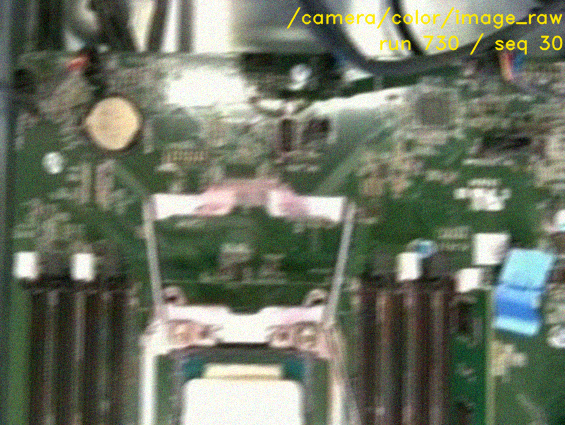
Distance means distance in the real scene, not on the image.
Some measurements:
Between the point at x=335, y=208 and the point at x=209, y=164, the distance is 2 inches.
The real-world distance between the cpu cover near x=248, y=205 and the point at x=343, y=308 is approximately 2 inches.
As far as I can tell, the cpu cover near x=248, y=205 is 8 inches from the camera.
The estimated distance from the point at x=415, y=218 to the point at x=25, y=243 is 6 inches.
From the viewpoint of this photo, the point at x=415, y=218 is 8 inches away.
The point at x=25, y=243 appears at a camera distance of 8 inches.
